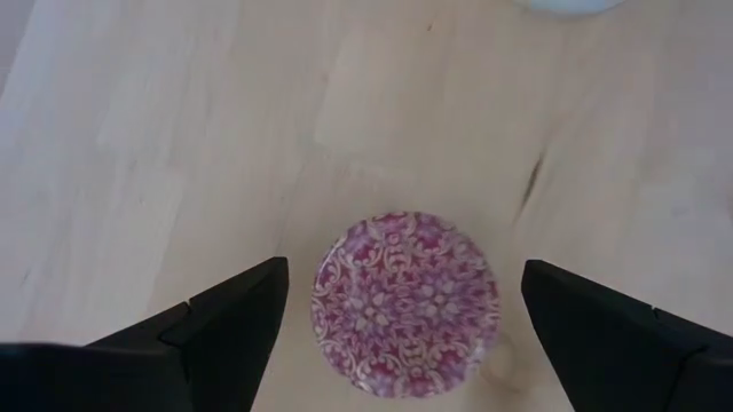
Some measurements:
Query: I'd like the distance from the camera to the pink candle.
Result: 11 centimetres
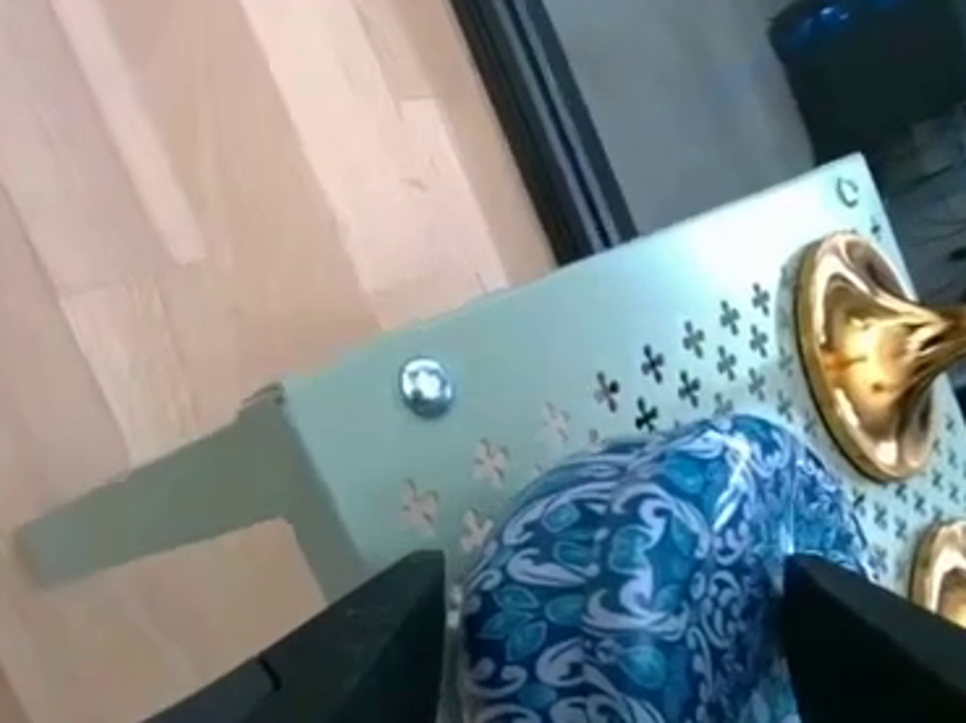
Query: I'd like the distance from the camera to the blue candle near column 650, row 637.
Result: 9 centimetres
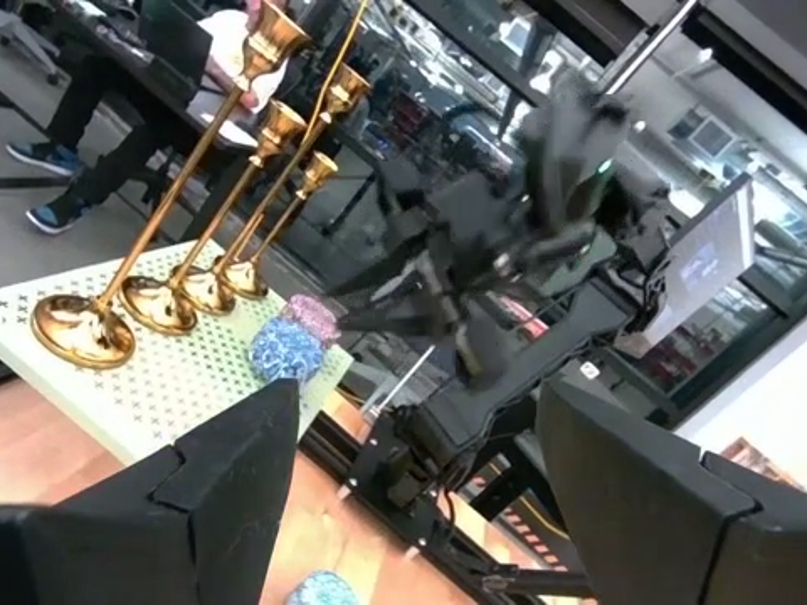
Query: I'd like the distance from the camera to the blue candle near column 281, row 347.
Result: 46 centimetres
